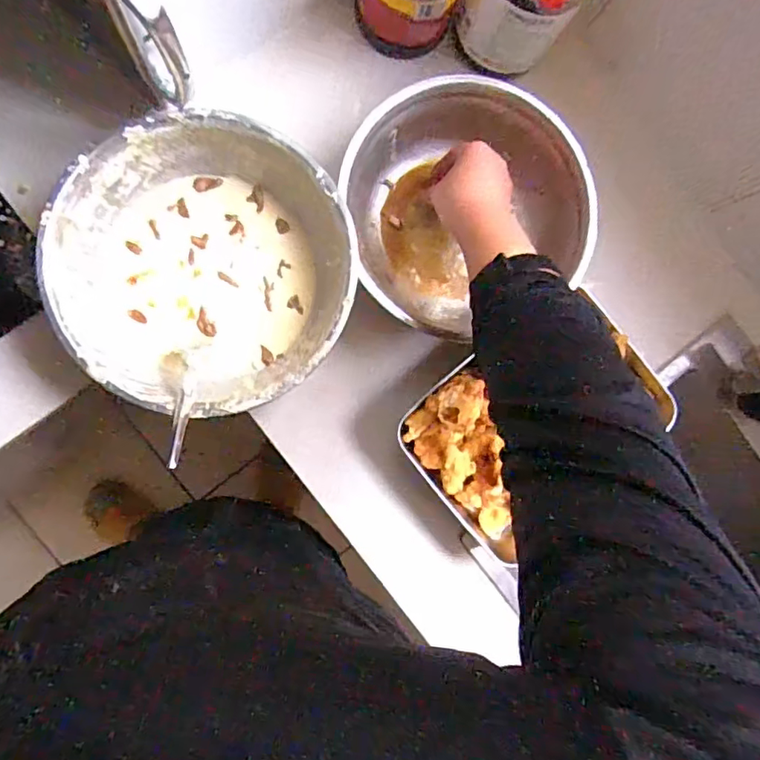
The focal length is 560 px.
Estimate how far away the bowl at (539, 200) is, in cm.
55.3
